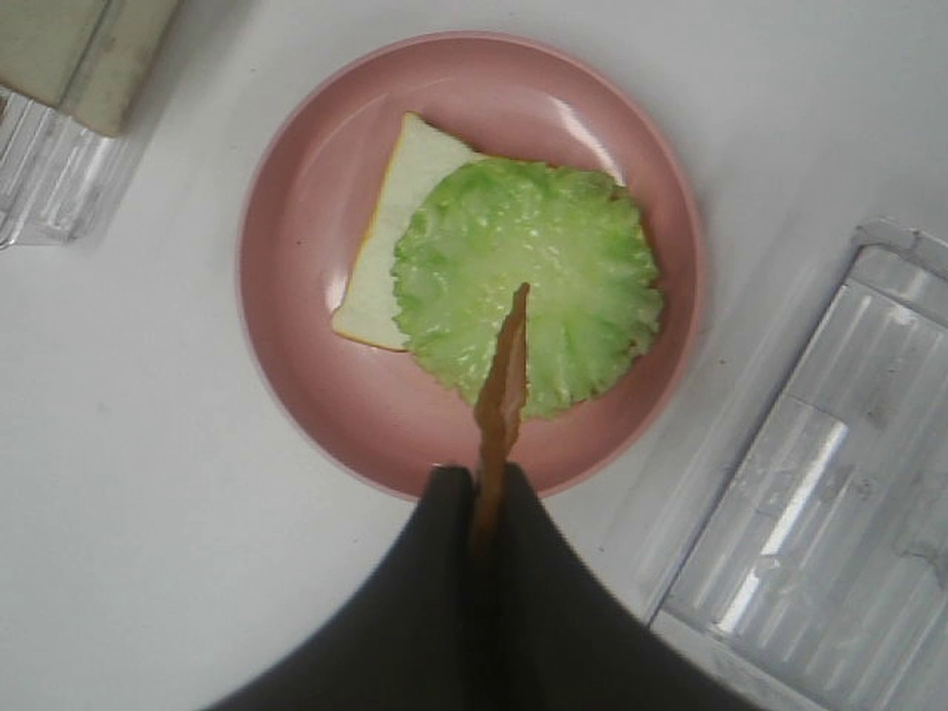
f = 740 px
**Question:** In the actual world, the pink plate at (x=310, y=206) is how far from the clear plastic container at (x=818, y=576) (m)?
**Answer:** 0.286

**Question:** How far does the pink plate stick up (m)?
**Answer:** 0.028

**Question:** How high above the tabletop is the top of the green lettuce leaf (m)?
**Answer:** 0.034

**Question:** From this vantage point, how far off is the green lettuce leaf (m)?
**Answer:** 0.321

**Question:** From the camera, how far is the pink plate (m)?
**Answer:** 0.352

